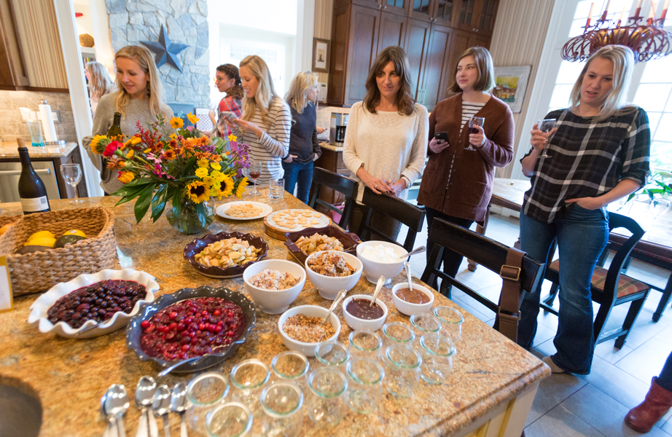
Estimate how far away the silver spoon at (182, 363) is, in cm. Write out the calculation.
Edge pixels: (158, 376), (203, 356)
Real size across the line of sight ≈ 9.8 cm
Size in the image = √((203 − 158)² + (376 − 356)²) = 49 px
Focal length ≈ 320 px
Depth = focal length × real size ÷ size in the image = 320 × 9.8 ÷ 49 = 64.0 cm
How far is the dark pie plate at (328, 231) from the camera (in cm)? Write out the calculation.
Edge pixels: (289, 250), (357, 236)
Real size across the line of sight ≈ 27.3 cm
Size in the image = √((357 − 289)² + (250 − 236)²) = 69 px
Depth = focal length × real size ÷ size in the image = 320 × 27.3 ÷ 69 = 126.6 cm
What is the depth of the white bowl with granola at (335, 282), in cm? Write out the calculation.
Edge pixels: (304, 268), (362, 268)
Real size across the line of sight ≈ 17.5 cm
Size in the image = 362 − 304 = 58 px
Depth = focal length × real size ÷ size in the image = 320 × 17.5 ÷ 58 = 96.6 cm
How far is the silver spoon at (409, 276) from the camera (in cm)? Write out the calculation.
Edge pixels: (406, 261), (410, 290)
Real size across the line of sight ≈ 9.2 cm
Size in the image = √((410 − 406)² + (290 − 261)²) = 29 px
Depth = focal length × real size ÷ size in the image = 320 × 9.2 ÷ 29 = 101.5 cm
